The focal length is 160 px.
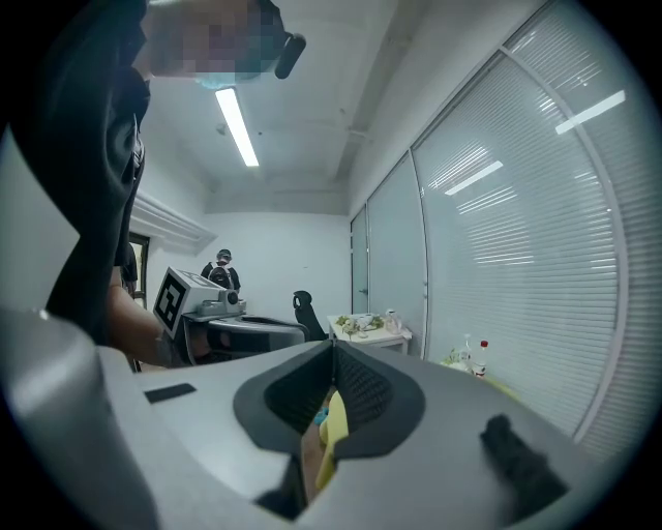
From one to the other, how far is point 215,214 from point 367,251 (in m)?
3.189

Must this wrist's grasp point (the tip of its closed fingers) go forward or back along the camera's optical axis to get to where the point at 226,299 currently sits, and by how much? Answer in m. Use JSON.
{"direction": "forward", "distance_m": 0.077}

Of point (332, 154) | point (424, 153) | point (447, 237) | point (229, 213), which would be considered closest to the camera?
point (447, 237)

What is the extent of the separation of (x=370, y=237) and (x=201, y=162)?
3457 mm

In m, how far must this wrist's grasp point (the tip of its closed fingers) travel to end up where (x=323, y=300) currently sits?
3.093

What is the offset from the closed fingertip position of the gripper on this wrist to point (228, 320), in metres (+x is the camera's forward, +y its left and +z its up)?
(0.049, 0.113, -0.012)

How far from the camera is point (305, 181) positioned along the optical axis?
3.209 m

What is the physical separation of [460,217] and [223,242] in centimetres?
364.4

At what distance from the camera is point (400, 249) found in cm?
144.7

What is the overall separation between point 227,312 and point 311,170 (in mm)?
3539

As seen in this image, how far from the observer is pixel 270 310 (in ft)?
9.555

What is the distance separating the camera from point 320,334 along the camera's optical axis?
1.490m

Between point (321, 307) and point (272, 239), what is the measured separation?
169.8 cm

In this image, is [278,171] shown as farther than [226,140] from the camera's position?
Yes

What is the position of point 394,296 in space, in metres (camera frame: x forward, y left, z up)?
(1.536, -0.643, -0.336)

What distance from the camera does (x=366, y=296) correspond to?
231.5cm

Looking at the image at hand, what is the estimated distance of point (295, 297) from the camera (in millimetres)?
1459

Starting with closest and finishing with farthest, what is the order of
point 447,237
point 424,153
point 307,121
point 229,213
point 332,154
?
point 447,237 → point 424,153 → point 307,121 → point 332,154 → point 229,213

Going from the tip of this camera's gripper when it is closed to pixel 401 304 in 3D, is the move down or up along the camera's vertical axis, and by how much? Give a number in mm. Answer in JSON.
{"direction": "down", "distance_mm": 338}

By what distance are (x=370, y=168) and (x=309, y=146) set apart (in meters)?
1.203

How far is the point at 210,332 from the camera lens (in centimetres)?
13.7

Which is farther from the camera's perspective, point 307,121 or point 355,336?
point 307,121

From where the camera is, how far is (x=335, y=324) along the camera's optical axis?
4.882ft

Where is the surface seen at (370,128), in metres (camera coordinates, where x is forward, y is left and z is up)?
(1.944, -0.596, 2.103)

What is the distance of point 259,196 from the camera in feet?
9.853

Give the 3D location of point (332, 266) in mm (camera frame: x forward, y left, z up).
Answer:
(3195, -2, -50)
